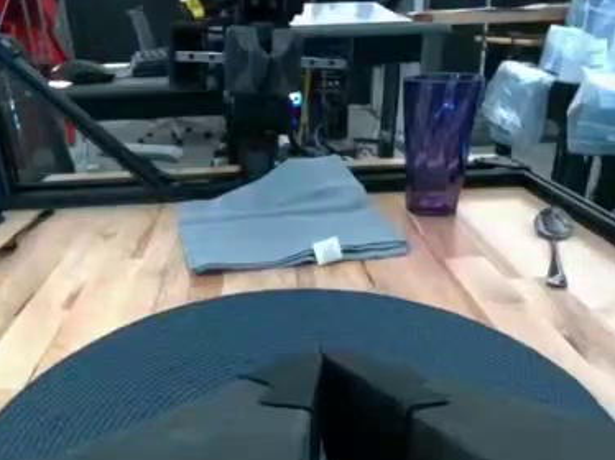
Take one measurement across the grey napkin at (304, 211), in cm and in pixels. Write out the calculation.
True size ≈ 23.9 cm
Edges: (179, 224), (372, 205)
Size in pixels = √((372 − 179)² + (224 − 205)²) = 194 px
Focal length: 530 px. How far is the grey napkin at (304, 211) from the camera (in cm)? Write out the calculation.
Depth = focal length × true size / size in pixels = 530 × 23.9 / 194 = 65.3 cm
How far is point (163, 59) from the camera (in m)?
1.108
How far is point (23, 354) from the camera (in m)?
0.411
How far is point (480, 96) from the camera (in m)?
0.606
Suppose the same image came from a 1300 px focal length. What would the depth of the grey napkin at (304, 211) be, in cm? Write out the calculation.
Depth = focal length × true size / size in pixels = 1300 × 23.9 / 194 = 160.2 cm
